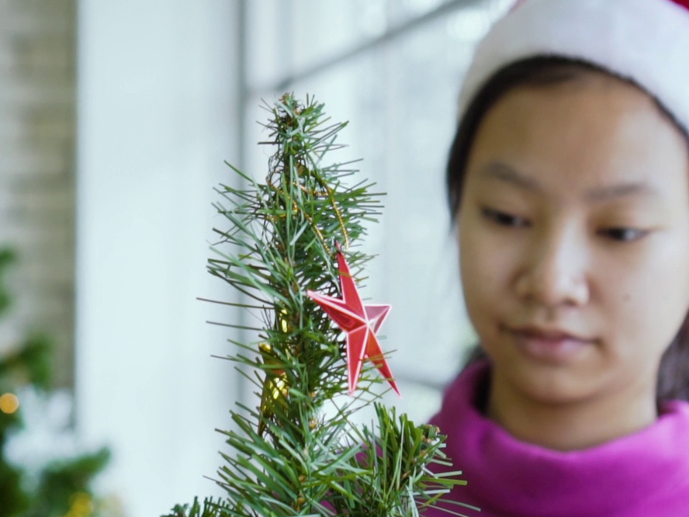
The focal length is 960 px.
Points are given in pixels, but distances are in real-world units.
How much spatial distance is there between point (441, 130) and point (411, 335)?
1.60 ft

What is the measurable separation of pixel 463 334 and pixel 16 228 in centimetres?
175

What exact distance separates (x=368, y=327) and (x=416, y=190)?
1852 millimetres

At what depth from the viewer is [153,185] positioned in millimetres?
3025

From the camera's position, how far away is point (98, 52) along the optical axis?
2.93 m

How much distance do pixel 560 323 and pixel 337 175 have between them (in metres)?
0.36

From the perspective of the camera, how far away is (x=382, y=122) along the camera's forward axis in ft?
7.65

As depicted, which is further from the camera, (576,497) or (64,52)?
(64,52)

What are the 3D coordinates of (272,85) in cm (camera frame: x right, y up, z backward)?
(-23, 55, -307)

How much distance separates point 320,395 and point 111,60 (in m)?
2.78

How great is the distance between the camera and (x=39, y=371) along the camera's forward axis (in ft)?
7.43

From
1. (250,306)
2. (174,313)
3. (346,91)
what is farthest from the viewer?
(174,313)

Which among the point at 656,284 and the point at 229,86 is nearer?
the point at 656,284

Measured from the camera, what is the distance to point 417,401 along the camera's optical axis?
2.20 m

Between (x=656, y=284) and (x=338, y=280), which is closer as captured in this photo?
(x=338, y=280)

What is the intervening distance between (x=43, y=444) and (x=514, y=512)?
178 cm

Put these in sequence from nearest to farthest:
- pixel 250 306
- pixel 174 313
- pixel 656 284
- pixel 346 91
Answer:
pixel 250 306, pixel 656 284, pixel 346 91, pixel 174 313

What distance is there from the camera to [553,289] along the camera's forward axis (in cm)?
65

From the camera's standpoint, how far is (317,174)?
0.34m

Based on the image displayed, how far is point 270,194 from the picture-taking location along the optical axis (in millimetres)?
339

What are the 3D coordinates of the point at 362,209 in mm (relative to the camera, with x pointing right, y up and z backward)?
(7, 18, -353)

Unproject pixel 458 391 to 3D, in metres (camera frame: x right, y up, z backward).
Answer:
(0.10, -0.11, -0.82)

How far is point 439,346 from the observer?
6.94 feet
